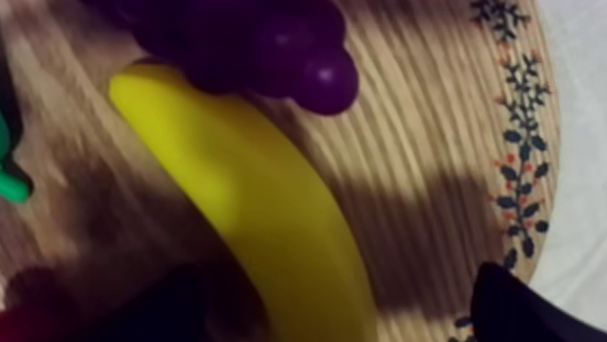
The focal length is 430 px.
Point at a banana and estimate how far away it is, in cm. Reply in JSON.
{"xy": [269, 213], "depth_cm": 9.8}
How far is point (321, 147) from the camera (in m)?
0.132
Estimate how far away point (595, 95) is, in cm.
16.2
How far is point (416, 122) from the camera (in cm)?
13.5
